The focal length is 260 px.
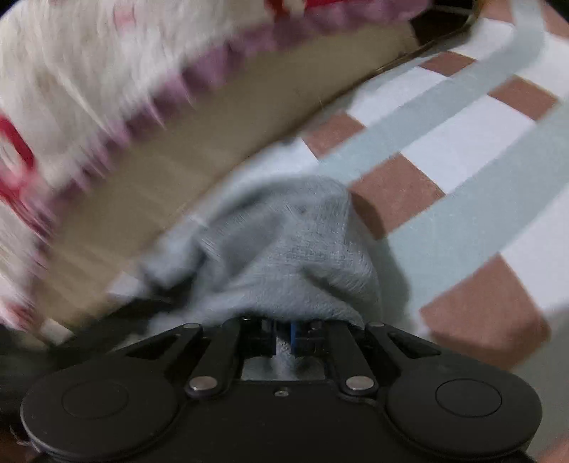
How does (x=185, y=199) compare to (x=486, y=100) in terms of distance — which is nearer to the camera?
(x=486, y=100)

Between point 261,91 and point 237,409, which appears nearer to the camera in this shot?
point 237,409

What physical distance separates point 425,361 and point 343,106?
356 mm

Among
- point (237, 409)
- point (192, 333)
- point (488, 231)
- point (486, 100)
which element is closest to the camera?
point (237, 409)

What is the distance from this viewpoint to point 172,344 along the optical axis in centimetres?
7.5

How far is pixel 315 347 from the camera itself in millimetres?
93

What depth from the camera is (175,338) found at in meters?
0.08

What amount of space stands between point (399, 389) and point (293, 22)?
36.3cm

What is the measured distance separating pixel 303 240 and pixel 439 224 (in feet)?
0.35

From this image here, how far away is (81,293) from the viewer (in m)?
0.51

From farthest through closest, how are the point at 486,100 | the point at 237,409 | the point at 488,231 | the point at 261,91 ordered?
the point at 261,91 → the point at 486,100 → the point at 488,231 → the point at 237,409

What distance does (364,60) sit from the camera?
0.30 metres

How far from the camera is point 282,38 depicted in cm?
24.0

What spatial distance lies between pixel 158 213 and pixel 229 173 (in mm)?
145

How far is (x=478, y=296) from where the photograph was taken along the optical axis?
133 millimetres

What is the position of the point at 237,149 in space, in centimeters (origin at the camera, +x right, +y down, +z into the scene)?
(-7.0, -14.7, 37.2)

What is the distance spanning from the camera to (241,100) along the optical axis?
1.043 feet

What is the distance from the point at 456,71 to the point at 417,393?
377 mm

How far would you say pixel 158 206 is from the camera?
1.343 feet

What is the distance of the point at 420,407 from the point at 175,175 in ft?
1.36

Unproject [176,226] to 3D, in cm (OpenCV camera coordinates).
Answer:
(-18.4, -3.8, 43.2)

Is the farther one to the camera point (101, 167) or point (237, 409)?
point (101, 167)

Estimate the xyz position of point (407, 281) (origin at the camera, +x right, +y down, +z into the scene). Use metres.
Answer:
(0.085, 0.023, 0.169)
